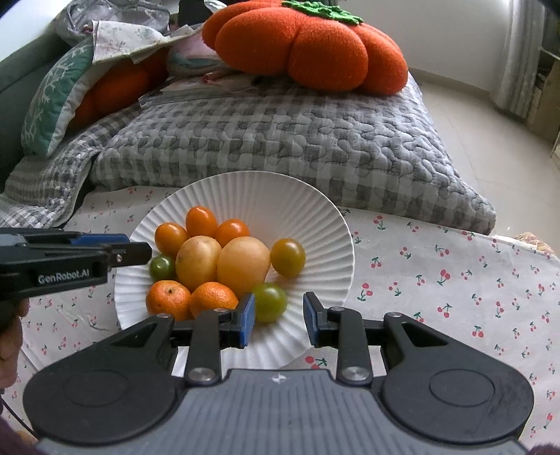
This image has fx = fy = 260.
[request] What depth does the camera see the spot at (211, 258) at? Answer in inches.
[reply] About 8.0 in.
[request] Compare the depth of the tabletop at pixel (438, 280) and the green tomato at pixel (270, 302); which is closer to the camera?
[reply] The green tomato.
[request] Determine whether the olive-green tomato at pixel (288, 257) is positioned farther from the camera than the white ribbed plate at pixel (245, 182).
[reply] No.
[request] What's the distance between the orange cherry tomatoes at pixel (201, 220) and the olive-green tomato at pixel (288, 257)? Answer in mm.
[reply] About 88 mm.
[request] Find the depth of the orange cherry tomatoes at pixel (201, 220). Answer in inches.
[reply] About 9.1 in.
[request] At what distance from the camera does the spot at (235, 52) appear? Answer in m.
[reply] About 0.300 m.
